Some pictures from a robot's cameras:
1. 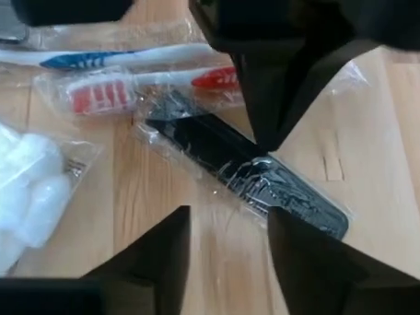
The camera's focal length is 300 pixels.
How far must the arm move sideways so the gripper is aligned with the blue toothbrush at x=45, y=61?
left 9.6 centimetres
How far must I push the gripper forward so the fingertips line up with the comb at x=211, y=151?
around 6.3 centimetres
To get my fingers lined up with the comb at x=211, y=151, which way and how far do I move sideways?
left 0.5 centimetres
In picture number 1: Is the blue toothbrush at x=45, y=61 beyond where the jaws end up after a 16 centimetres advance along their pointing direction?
no
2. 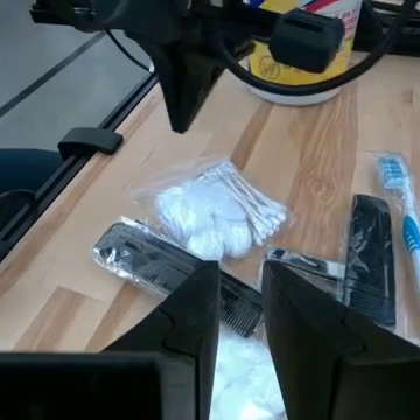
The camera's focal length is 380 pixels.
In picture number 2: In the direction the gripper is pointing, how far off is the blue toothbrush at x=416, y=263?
around 12.1 centimetres
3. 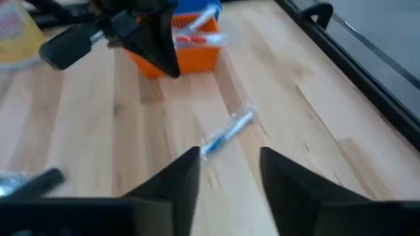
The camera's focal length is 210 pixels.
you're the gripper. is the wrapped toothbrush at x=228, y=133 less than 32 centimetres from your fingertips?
yes
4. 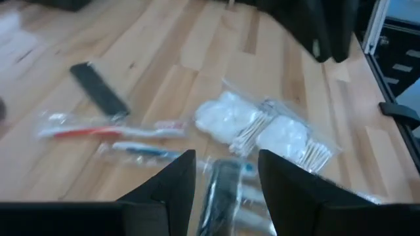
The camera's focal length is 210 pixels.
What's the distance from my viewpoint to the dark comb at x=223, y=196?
around 21.2 centimetres
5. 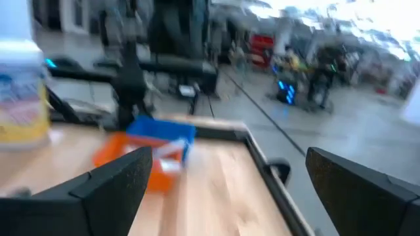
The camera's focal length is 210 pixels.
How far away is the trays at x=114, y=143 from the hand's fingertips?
around 40.6 centimetres
